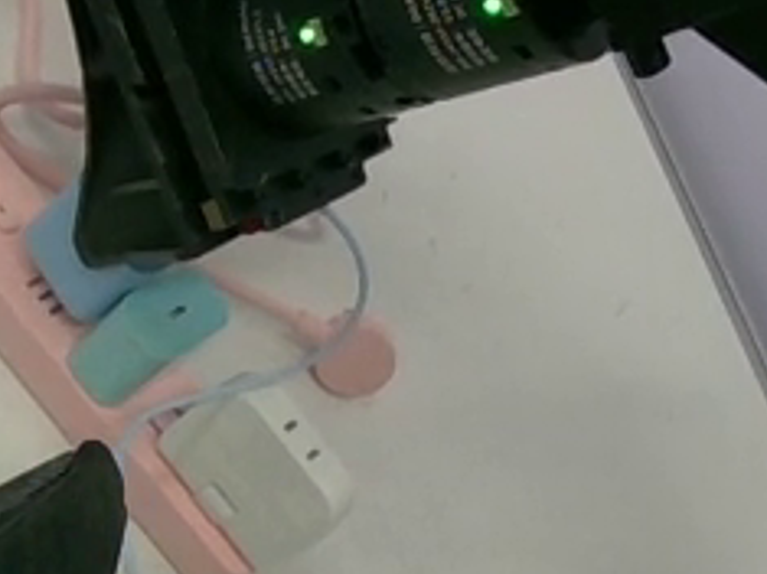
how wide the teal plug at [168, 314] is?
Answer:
2.7 cm
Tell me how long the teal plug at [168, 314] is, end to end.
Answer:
6.0 cm
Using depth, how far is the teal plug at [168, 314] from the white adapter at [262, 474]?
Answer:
6.6 cm
